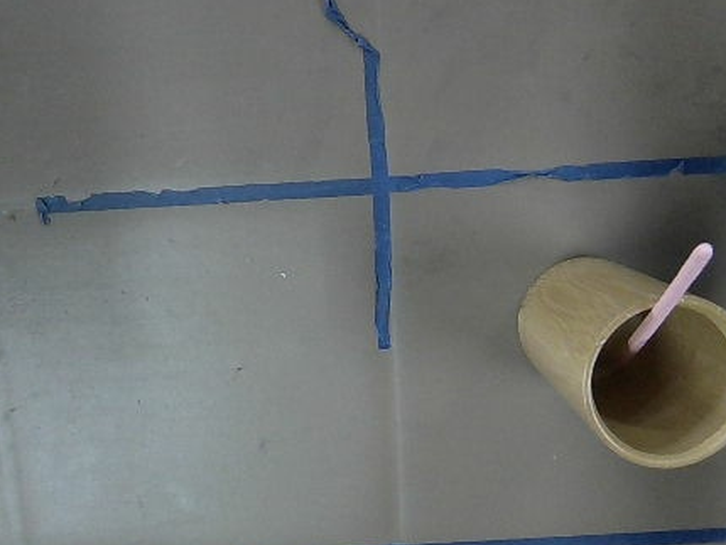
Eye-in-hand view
Find the distance between pixel x=86, y=535 and the camera.
1) 502 mm 2) 941 mm
Answer:
1
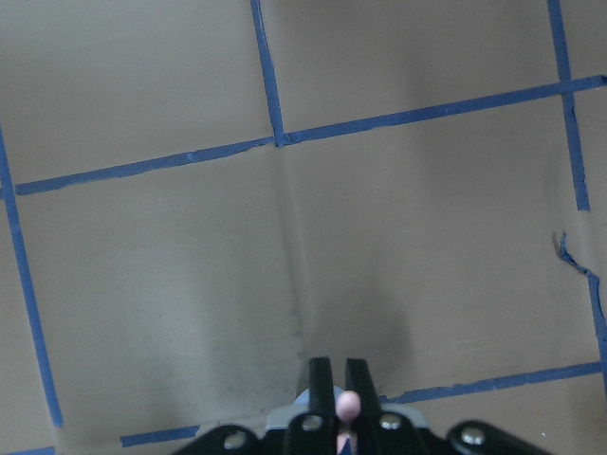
Find the distance between pixel x=42, y=388 and the camera.
1) 758 mm 2) 392 mm
Answer:
2
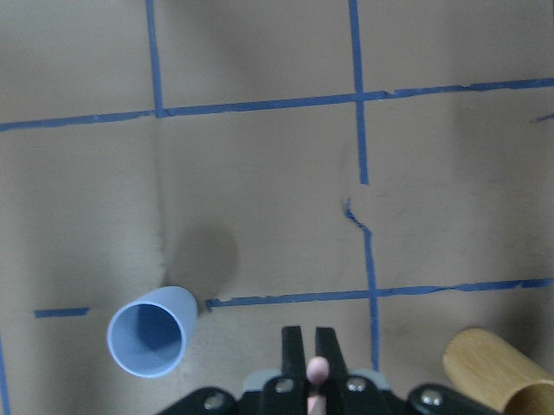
Find the distance between pixel x=530, y=171 and the camera.
1) 950 mm 2) 473 mm
Answer:
2
